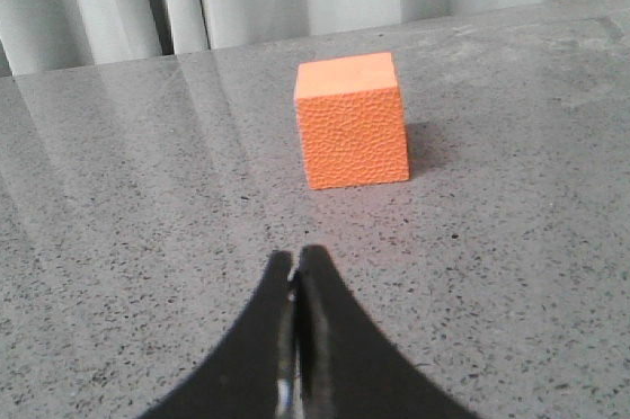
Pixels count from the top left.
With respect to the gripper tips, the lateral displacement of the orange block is 2.4 cm to the right.
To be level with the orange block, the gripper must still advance 19.4 cm.
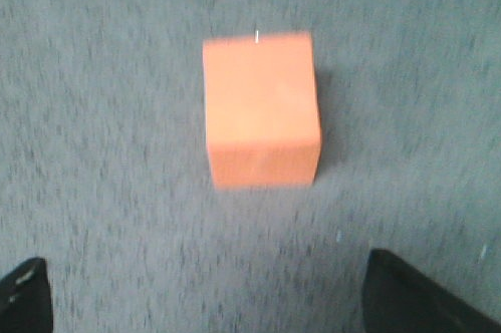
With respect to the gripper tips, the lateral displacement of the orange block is 2.5 cm to the right.
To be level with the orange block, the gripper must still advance 15.3 cm.
